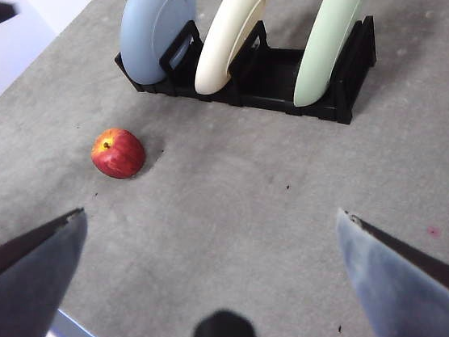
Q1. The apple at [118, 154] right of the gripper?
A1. no

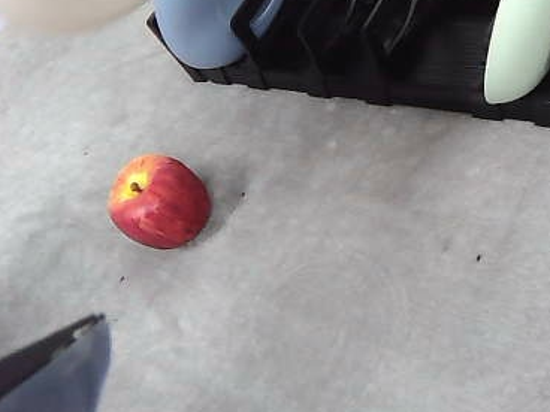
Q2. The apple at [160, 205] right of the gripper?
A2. no

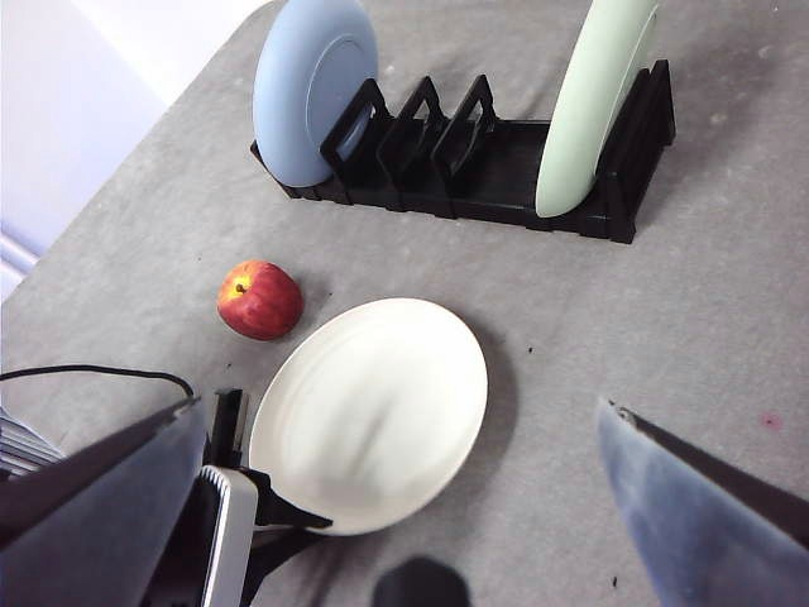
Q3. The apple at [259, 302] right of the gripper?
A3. no

